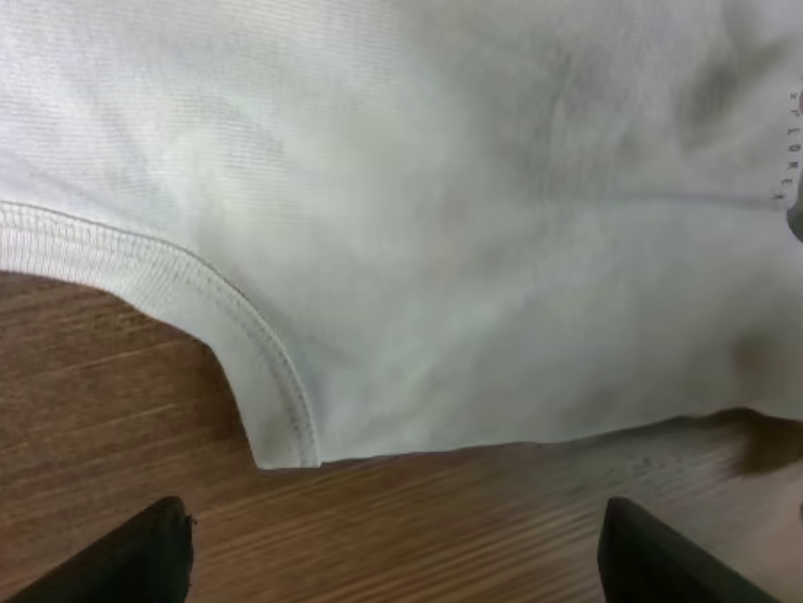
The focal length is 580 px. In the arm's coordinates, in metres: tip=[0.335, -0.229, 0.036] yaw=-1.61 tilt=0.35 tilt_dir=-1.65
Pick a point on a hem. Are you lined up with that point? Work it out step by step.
Hem: at (258, 356)
Going straight down, the gripper lands at: (330, 380)
Offset right in the picture ≈ -0.015 m
Offset up in the picture ≈ 0.009 m
Picture right, in the arm's axes = (cos(yaw), sin(yaw)) = (cos(-1.61), sin(-1.61)) = (-0.039, -0.999)
Picture up, in the arm's axes = (-sin(yaw), cos(yaw)) = (0.999, -0.039)
Move = offset right × picture right + offset up × picture up = -0.015 × (-0.039, -0.999) + 0.009 × (0.999, -0.039) = (0.010, 0.015) m
New position = tip + move = (0.335, -0.229) + (0.010, 0.015) = (0.345, -0.214) m
Distance to move = √(0.010² + 0.015²) = 0.018 m
Lined up (within 0.02 m)? 0.018 < 0.02, so yes
